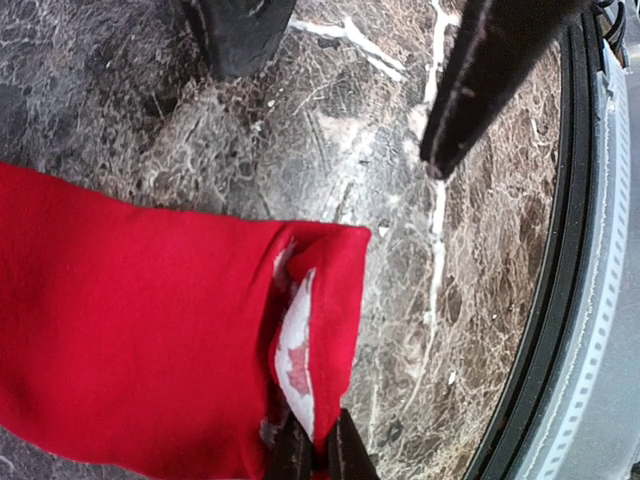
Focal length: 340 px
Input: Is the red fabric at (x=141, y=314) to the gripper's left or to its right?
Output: Left
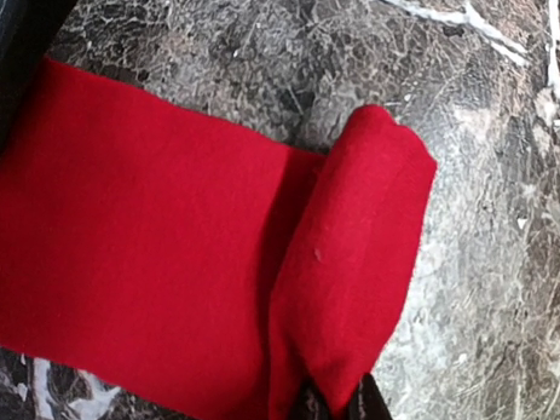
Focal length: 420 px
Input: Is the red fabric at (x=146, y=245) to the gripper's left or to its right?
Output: Left
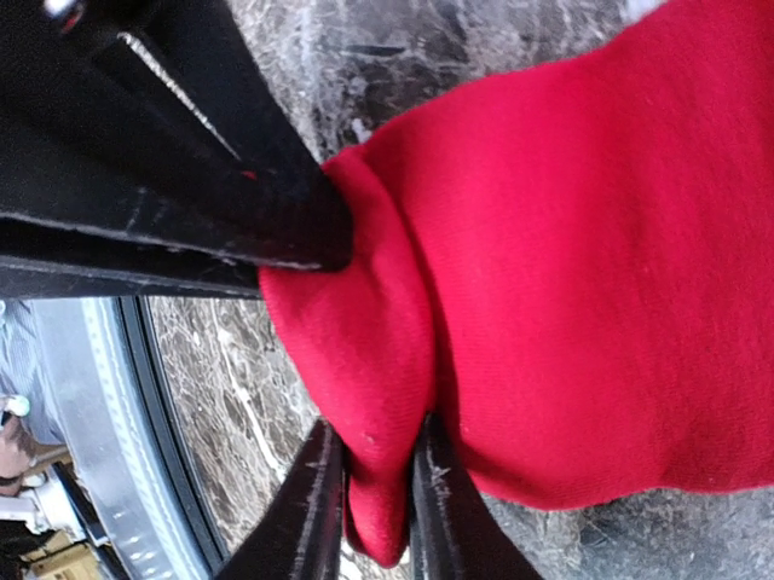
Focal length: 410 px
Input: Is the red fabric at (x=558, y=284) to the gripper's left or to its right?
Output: Right
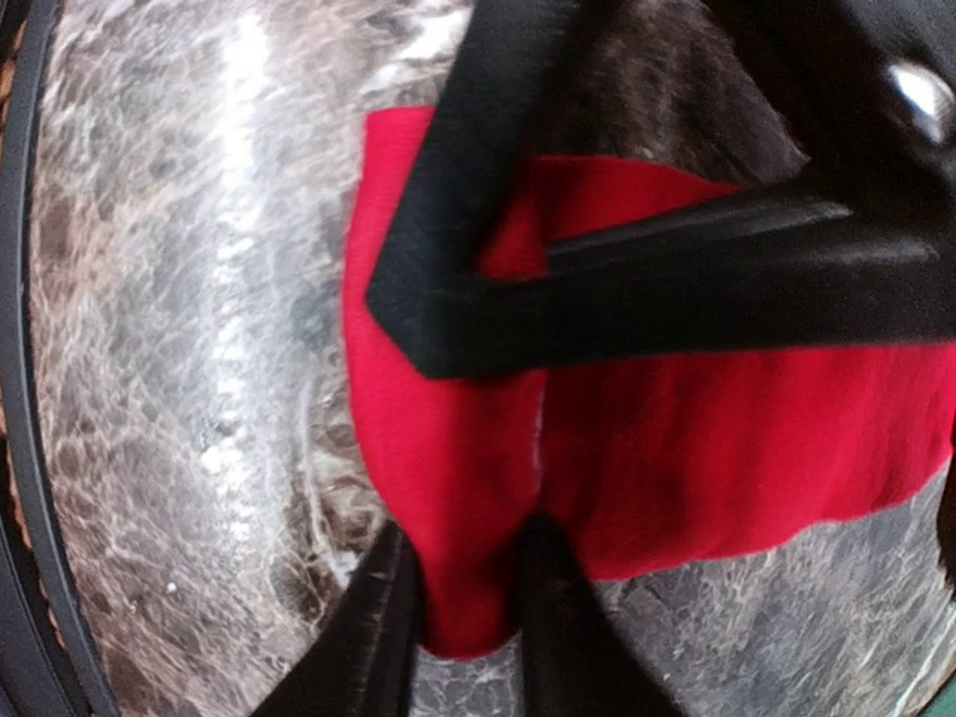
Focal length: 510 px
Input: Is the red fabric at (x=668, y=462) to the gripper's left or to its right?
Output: Right
